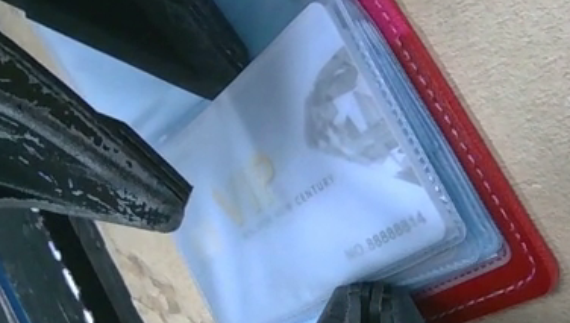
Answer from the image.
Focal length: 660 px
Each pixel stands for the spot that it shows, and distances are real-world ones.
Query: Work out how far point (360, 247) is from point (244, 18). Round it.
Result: It comes to 0.06 m.
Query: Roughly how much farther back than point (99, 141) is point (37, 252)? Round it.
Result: Depth difference is 0.17 m.
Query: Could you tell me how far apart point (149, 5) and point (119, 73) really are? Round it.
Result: I'd say 0.05 m.
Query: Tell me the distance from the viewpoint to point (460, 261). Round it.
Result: Somewhere near 0.13 m.
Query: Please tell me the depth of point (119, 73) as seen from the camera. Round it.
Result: Estimated at 0.19 m.
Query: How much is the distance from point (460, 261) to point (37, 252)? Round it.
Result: ~0.21 m
